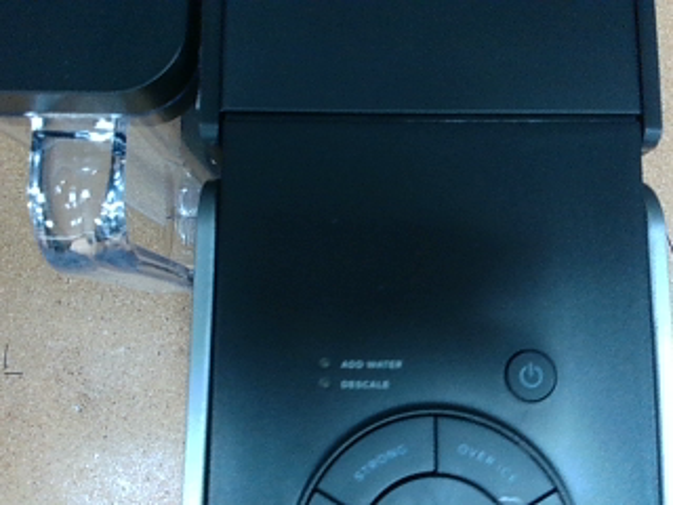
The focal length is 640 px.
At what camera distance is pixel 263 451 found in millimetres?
154

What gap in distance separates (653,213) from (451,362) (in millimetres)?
65

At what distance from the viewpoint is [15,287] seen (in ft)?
1.522

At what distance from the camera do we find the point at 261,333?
0.158 m

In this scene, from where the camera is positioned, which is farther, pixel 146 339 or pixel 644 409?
pixel 146 339

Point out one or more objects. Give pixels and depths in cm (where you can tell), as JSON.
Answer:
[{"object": "clear water reservoir", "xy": [85, 190]}, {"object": "round power button", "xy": [535, 377], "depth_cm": 15.7}]

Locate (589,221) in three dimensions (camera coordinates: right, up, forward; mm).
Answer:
(61, 8, 163)

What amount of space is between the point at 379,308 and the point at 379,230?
0.064 feet

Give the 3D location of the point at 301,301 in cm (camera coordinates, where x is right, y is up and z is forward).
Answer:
(-1.1, -1.2, 15.9)

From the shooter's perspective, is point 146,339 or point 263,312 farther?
point 146,339

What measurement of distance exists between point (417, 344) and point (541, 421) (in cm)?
3.5

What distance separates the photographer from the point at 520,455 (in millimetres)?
154

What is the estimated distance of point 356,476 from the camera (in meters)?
0.153

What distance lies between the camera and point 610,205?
0.164 metres

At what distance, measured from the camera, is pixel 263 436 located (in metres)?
0.154

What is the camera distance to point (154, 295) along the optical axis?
46.6 centimetres

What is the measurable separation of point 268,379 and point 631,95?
0.386ft
